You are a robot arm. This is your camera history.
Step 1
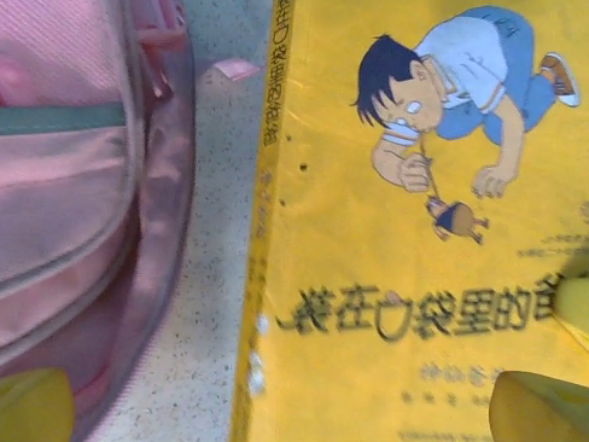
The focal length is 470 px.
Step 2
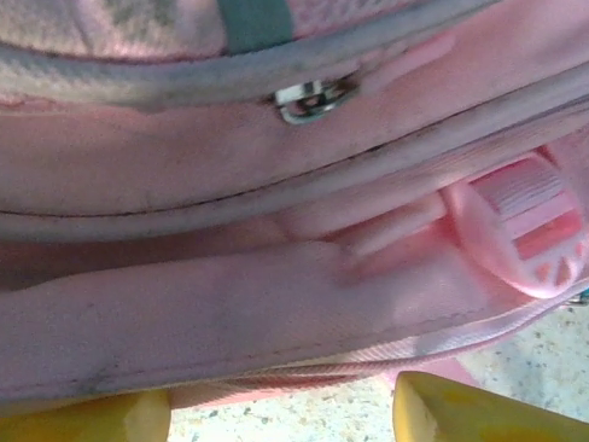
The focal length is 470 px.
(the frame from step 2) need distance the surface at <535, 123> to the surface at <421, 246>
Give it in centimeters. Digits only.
3.4
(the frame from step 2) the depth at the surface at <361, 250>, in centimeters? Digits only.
9.2
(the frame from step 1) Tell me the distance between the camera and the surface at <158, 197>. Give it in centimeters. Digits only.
19.9
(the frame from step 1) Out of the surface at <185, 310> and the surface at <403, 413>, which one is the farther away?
surface at <185, 310>
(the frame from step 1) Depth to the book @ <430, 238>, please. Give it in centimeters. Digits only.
16.8
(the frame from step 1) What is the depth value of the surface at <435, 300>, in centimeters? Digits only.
16.6
